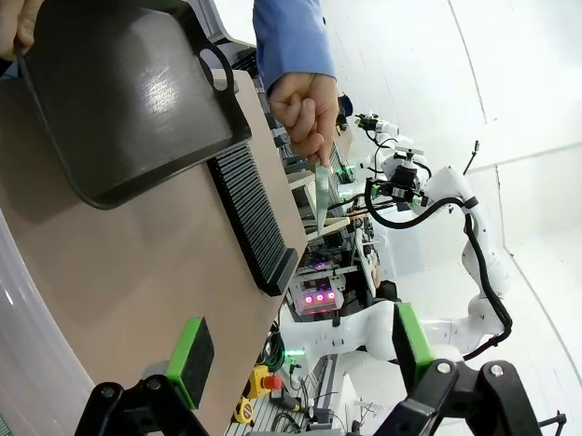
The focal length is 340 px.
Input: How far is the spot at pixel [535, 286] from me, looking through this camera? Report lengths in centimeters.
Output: 337.0 cm
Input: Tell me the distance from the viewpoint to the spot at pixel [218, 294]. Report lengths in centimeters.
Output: 58.7 cm
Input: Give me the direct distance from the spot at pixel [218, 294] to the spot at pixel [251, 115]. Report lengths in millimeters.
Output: 551 mm
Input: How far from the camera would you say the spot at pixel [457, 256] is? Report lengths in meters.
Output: 4.540 m
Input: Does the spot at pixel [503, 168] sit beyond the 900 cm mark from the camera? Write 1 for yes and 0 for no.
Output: 0
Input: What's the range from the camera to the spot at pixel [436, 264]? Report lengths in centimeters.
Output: 463.3 cm
